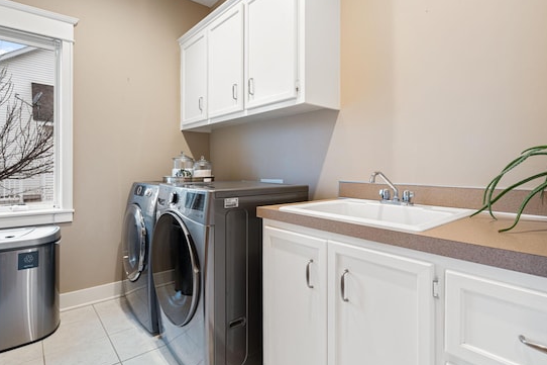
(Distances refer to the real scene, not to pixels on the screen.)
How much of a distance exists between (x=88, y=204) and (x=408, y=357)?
94.3 inches

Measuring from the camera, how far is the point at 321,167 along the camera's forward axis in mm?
1945

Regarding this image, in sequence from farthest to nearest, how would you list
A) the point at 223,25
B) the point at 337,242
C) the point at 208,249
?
the point at 223,25 → the point at 208,249 → the point at 337,242

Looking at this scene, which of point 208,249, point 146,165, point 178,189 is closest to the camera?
point 208,249

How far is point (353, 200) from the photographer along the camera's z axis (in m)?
1.69

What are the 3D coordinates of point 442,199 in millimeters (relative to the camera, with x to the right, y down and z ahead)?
(798, 79, 1423)

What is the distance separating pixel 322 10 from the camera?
5.50 ft

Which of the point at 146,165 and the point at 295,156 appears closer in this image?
the point at 295,156

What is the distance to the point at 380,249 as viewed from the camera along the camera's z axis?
99 cm

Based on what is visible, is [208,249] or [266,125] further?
[266,125]

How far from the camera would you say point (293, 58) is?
1628 millimetres

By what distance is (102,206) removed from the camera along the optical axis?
2.40 m

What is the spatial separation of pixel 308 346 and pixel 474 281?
0.71 metres

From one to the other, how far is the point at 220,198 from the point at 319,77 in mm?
902

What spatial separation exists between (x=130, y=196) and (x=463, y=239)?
2199 mm

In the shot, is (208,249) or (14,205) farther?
(14,205)

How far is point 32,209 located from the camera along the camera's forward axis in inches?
84.5

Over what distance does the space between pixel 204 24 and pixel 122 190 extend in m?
1.54

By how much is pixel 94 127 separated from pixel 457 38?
2510mm

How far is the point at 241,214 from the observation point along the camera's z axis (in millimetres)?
1498

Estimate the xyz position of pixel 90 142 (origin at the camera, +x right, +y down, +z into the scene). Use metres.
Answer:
(-1.48, -0.33, 2.31)

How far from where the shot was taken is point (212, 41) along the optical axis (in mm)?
2217

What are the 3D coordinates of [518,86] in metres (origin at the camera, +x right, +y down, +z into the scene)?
(0.99, -0.39, 1.21)
